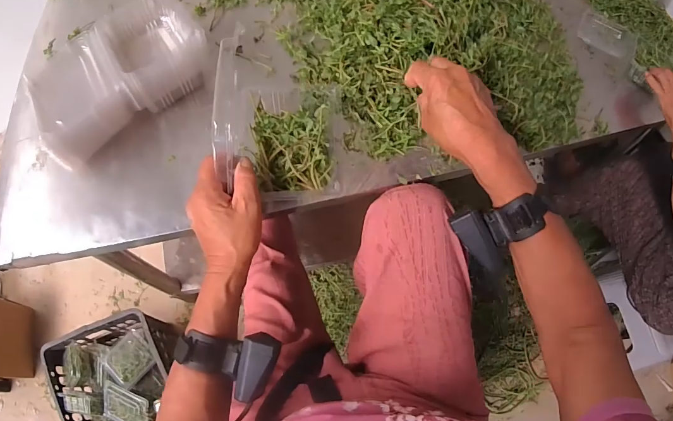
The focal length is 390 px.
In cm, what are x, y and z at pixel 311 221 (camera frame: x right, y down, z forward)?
(-6.6, 2.9, 103.0)

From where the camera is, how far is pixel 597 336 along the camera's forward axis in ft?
0.831

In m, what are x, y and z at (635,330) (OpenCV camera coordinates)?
(0.742, 0.317, 0.725)

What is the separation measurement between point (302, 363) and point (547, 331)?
36.0 centimetres

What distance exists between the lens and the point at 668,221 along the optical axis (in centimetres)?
61.8

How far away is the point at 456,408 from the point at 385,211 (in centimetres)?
25.6

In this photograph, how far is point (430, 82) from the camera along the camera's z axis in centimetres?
34.5

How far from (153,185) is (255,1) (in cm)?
33.9

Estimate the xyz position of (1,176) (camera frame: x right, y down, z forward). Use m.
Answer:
(-0.487, -0.037, 0.407)

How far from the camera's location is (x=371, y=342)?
455 mm

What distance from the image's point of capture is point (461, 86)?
13.10 inches

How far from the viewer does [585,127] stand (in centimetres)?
49.7

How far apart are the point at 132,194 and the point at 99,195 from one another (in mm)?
47

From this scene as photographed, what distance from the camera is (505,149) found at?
31.8 cm

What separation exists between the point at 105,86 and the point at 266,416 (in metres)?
0.427

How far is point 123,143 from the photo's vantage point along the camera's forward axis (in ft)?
1.448

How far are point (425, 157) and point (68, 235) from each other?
444 mm

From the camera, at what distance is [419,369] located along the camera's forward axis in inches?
16.44
